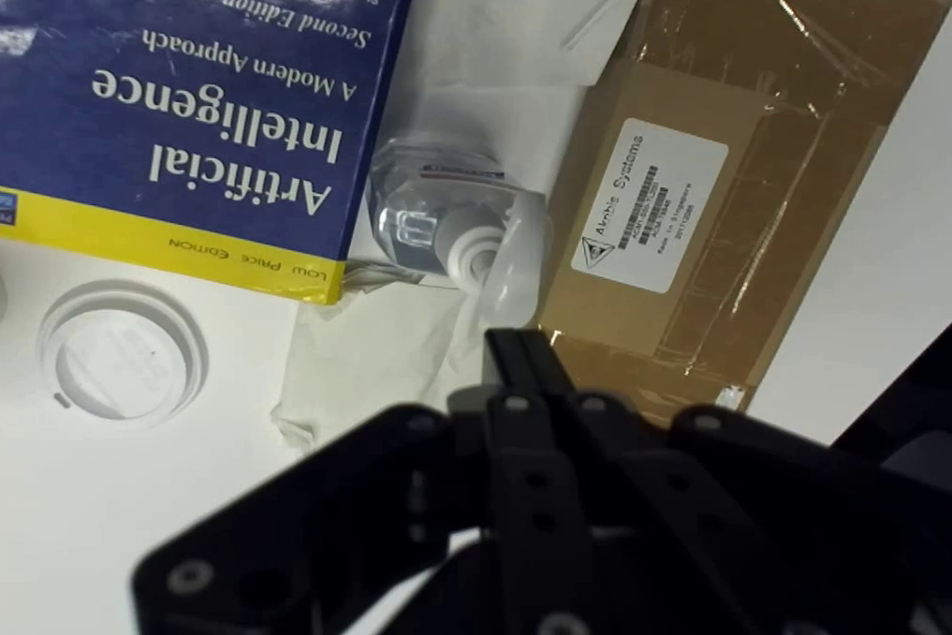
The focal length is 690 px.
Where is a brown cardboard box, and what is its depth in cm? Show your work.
Position in the image: (710, 233)
Edge pixels: (595, 87), (844, 213)
Span in pixels = sqrt((844 - 595)^2 + (213 - 87)^2) = 279 px
Real span ≈ 13.5 cm
Depth = focal length * real span / span in pixels = 690 * 13.5 / 279 = 33.4 cm
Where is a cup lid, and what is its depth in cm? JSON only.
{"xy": [123, 353], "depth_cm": 37.6}
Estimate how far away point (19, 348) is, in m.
0.382
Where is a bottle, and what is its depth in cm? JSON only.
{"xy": [406, 218], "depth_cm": 27.8}
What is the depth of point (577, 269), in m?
0.350
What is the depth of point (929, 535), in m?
0.093
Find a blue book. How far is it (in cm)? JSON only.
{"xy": [158, 119], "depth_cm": 30.4}
